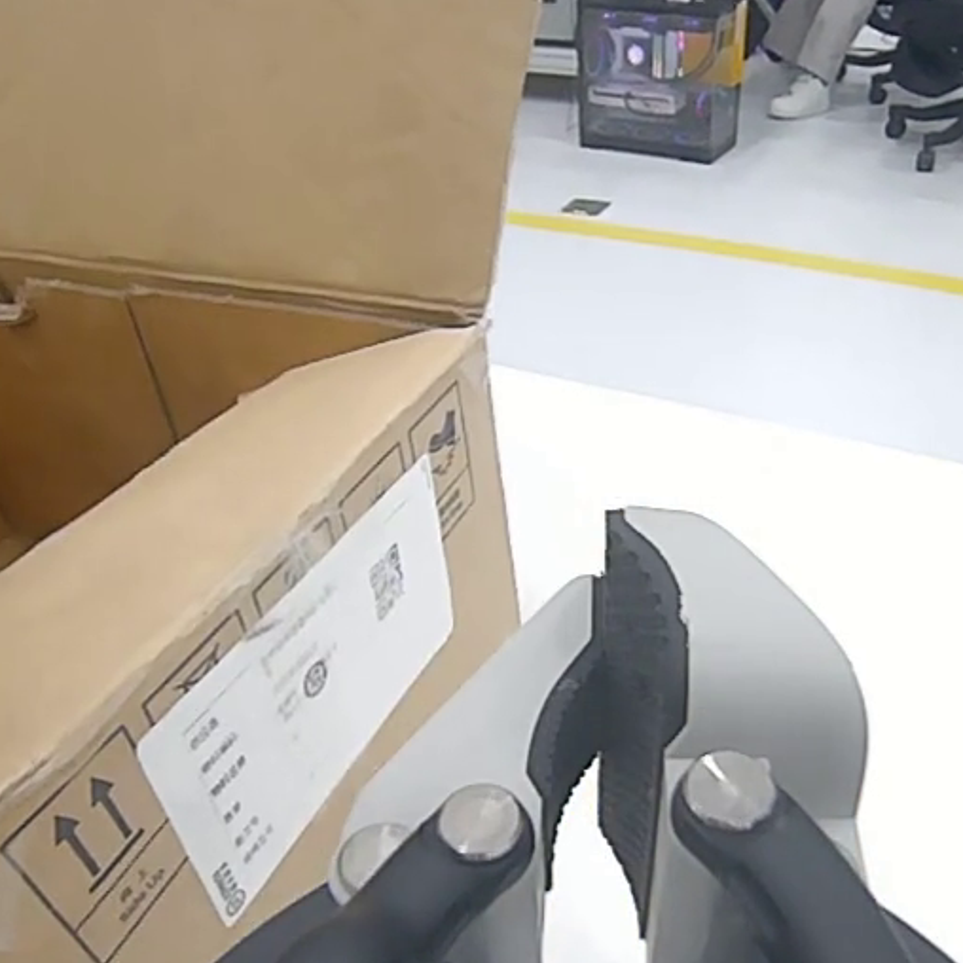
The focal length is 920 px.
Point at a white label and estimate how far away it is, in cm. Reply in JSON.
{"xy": [290, 719], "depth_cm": 24.6}
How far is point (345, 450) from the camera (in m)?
0.26
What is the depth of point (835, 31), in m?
2.97
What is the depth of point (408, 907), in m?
0.08
